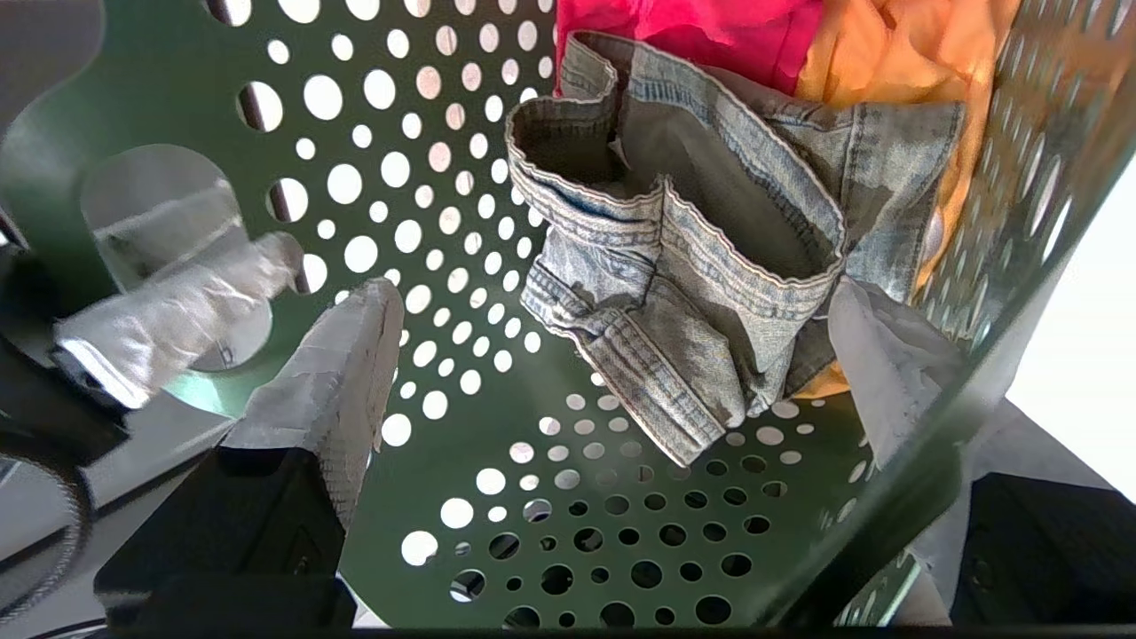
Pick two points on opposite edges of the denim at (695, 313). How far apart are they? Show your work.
Physical size ~ 17.1 cm
Edge pixels: (668, 454), (742, 78)
Size in pixels = sqrt((742 - 668)**2 + (454 - 78)**2) = 383 px
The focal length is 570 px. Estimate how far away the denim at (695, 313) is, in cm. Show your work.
Distance = focal length * physical size / size in pixels = 570 * 17.1 / 383 = 25.4 cm
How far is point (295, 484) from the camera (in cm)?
7.2
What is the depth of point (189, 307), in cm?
19.1
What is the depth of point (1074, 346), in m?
0.328
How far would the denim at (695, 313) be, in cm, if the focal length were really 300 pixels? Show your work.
Distance = focal length * physical size / size in pixels = 300 * 17.1 / 383 = 13.4 cm
